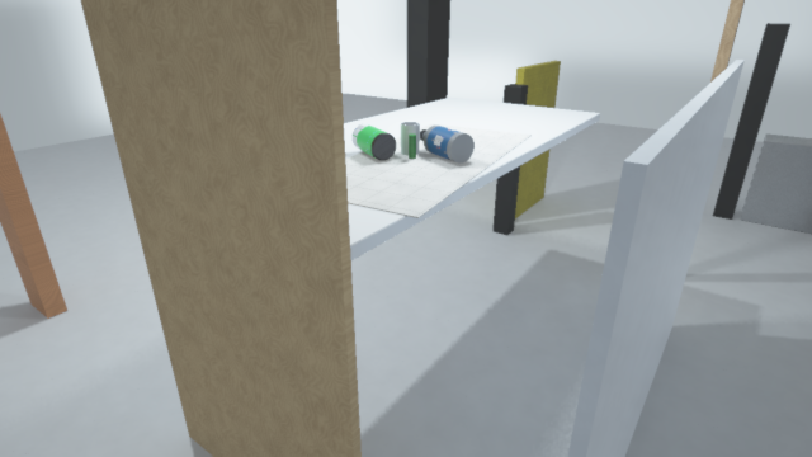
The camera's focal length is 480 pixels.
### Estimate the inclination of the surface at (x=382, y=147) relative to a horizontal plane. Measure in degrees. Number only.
90

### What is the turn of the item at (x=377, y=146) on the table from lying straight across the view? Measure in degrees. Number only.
62

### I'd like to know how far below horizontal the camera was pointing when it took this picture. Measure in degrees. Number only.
24

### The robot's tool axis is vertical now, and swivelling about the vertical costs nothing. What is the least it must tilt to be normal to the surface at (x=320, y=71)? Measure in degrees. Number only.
90

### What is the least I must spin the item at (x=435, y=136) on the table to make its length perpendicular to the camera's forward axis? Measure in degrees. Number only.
57

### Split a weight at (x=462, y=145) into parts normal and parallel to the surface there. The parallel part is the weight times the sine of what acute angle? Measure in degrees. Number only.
90

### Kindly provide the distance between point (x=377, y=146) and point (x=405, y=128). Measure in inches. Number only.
3.6

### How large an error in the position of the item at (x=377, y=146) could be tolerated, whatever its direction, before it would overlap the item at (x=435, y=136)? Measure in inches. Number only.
2.9

